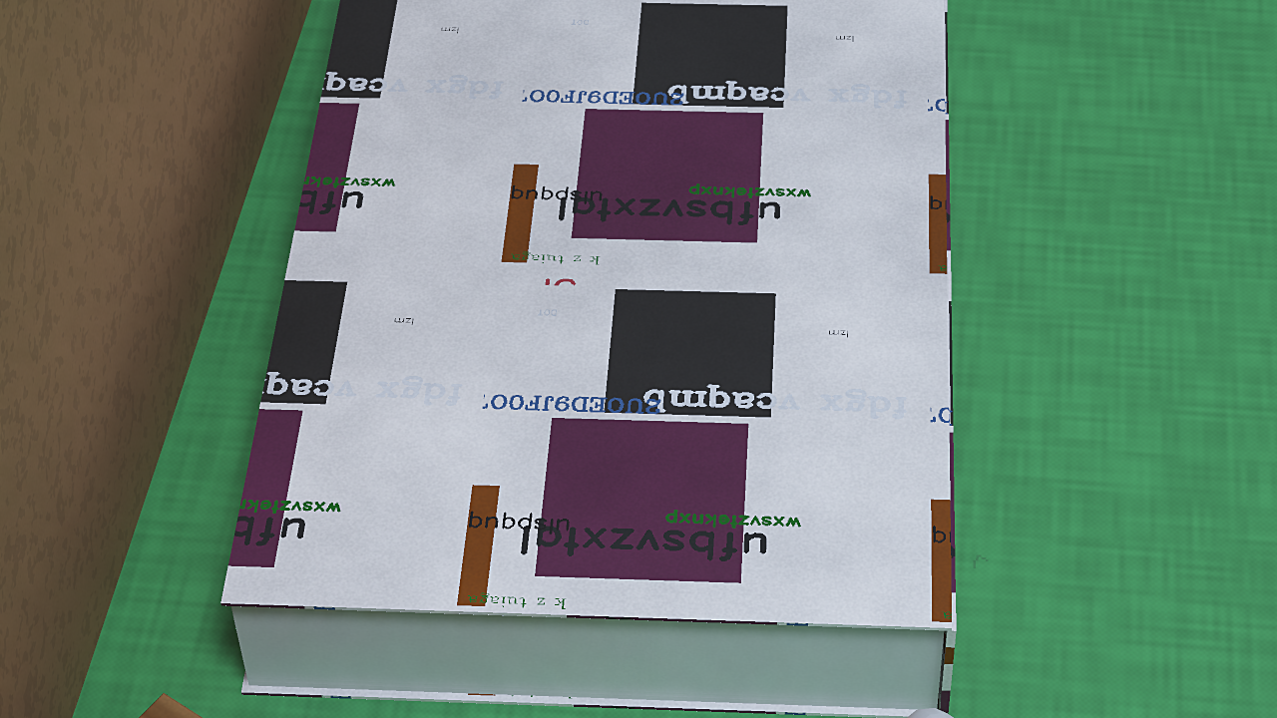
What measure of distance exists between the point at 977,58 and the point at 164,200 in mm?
242

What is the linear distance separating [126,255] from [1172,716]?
267mm

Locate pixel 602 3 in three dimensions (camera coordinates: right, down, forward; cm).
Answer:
(-1.0, -9.6, 77.0)

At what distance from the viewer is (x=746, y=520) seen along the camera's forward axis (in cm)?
65.0

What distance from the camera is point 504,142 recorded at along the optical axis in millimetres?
735

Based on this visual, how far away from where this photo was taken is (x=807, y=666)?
64.6 centimetres

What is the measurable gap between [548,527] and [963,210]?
0.17 m

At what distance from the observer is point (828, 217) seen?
71.4 cm

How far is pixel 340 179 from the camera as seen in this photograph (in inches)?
28.63

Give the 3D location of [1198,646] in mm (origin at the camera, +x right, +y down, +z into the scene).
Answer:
(132, 68, 667)

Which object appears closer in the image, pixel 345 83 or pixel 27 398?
pixel 27 398

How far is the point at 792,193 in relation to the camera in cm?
71.9

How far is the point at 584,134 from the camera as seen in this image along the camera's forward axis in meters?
0.74

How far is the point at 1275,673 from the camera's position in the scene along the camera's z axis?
66.2 cm

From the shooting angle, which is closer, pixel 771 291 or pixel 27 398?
pixel 27 398

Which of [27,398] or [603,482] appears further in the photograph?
[603,482]

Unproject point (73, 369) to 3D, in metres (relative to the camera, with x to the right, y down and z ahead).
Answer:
(-0.127, 0.002, 0.640)

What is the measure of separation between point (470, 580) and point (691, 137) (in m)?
0.15

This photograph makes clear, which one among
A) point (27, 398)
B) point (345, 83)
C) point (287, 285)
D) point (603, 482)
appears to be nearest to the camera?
point (27, 398)

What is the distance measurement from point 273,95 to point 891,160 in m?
0.18

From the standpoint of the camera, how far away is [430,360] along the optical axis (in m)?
0.69

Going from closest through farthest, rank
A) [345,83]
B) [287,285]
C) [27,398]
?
[27,398] → [287,285] → [345,83]

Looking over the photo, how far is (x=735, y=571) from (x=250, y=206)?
0.669 ft
